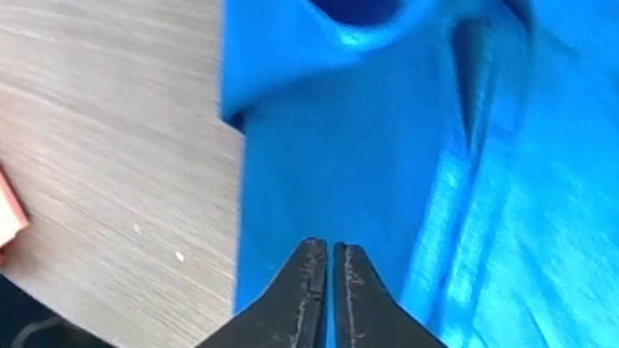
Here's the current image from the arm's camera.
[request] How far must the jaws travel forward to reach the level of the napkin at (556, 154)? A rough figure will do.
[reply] 4 cm
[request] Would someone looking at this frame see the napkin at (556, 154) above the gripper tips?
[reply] yes
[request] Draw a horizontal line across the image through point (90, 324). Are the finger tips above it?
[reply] yes
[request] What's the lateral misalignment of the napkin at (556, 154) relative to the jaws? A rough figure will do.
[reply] 6 cm to the right
